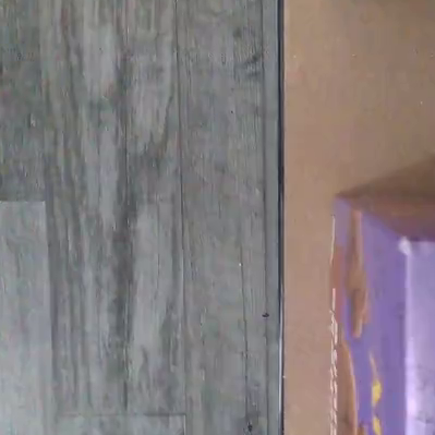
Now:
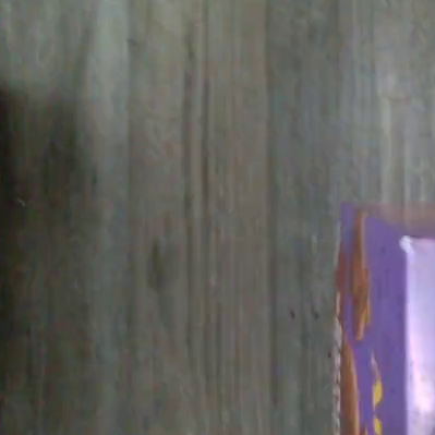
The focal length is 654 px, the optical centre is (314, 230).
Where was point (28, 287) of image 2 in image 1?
out of view
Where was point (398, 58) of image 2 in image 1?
out of view
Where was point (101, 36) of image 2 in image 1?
out of view
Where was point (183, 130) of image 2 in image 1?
out of view
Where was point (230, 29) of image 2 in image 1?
out of view
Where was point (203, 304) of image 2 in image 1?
out of view
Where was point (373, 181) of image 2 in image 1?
out of view
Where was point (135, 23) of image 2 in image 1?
out of view
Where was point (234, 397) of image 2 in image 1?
out of view
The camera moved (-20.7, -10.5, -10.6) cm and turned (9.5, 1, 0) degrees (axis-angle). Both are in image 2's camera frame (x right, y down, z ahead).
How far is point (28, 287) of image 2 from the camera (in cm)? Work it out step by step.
Match in image 1: out of view, so can't triangulate
Depth by eye ≈ 48.0 cm
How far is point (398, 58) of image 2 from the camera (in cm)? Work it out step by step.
Match in image 1: out of view, so can't triangulate
Depth by eye ≈ 49.5 cm
